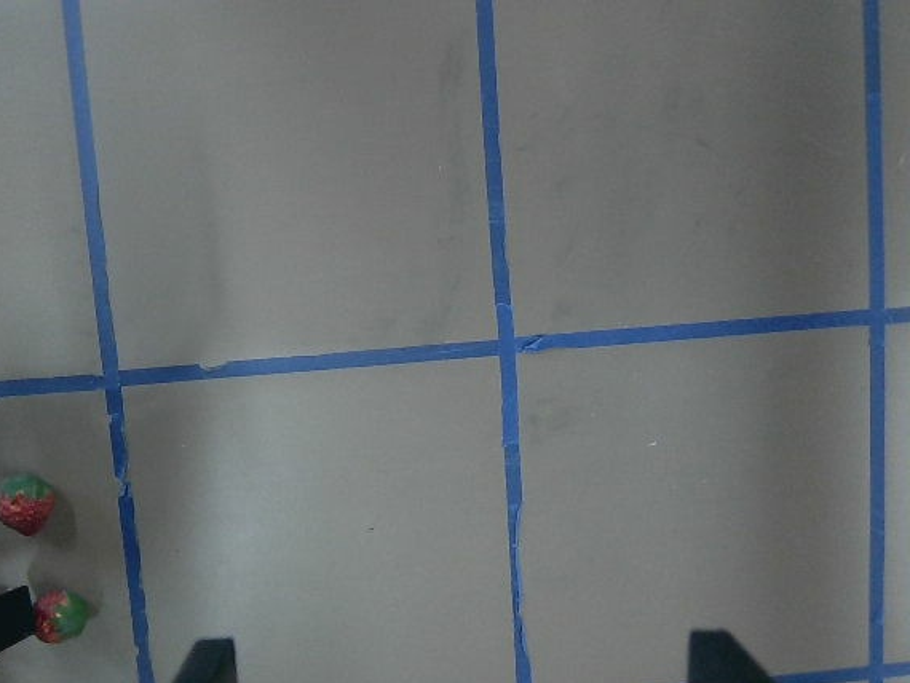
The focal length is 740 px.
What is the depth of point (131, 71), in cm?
43.4
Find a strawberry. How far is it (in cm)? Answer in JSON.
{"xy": [24, 503], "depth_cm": 43.0}
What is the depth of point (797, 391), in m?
0.468
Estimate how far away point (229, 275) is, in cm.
44.9
